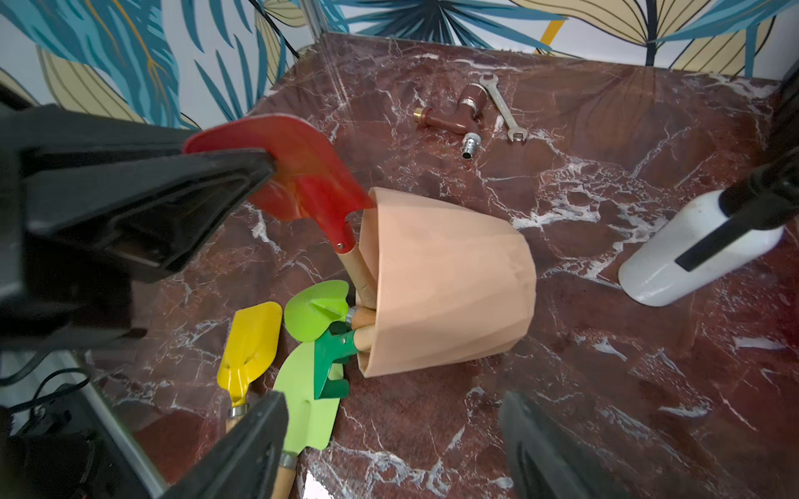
How far is the fingertip position from the yellow scoop @ (251, 347)?
=> 260 mm
How far do the arm's fingertips sit from the lime-green trowel @ (312, 414)?
=> 222 mm
What is the separation between the fingertips and the red spade @ (312, 189)?
=> 111 mm
